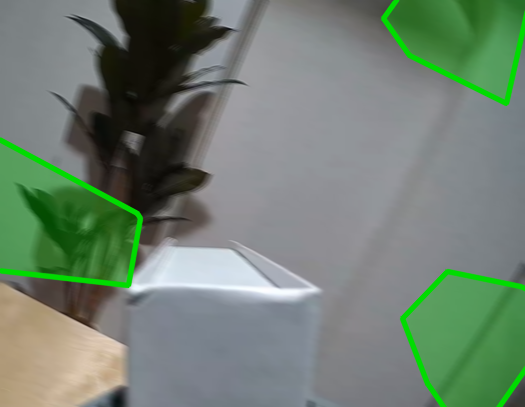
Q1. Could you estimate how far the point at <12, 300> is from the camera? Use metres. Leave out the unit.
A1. 0.64

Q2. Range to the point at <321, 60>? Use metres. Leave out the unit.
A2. 1.63

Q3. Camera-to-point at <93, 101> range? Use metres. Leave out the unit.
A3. 1.53

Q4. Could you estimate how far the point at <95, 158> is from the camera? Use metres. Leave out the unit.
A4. 1.53

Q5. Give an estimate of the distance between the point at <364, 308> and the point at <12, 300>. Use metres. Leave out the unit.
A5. 1.24

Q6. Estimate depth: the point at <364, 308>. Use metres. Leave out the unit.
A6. 1.53

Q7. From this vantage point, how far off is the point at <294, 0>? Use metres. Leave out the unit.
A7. 1.61

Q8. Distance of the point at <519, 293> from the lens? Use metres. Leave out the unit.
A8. 1.66

